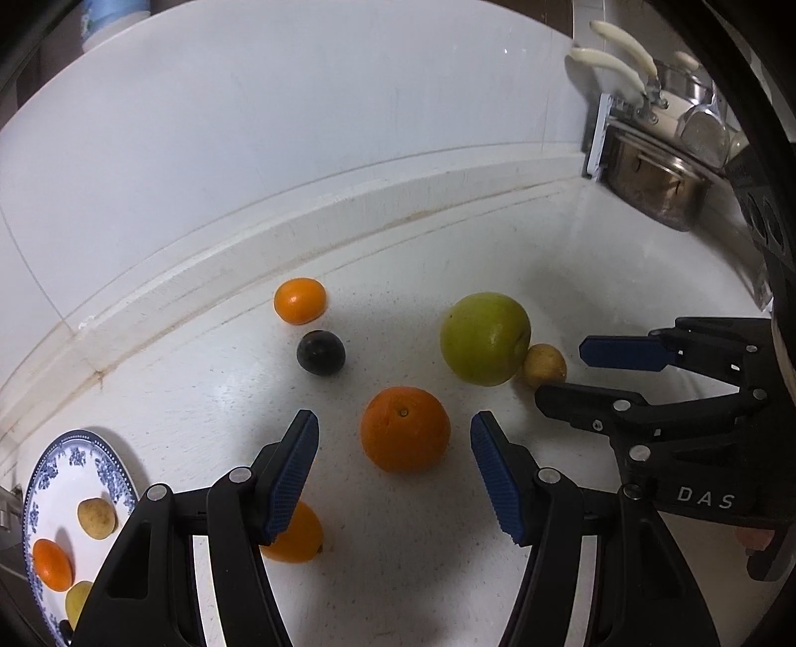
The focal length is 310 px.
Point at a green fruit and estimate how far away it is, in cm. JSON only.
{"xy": [485, 335], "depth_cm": 13.7}
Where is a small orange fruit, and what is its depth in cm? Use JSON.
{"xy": [404, 427], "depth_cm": 11.8}
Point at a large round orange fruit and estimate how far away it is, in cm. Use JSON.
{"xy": [299, 542], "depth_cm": 9.7}
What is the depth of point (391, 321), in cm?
20.1
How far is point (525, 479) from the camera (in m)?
0.072
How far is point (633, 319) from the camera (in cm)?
19.2
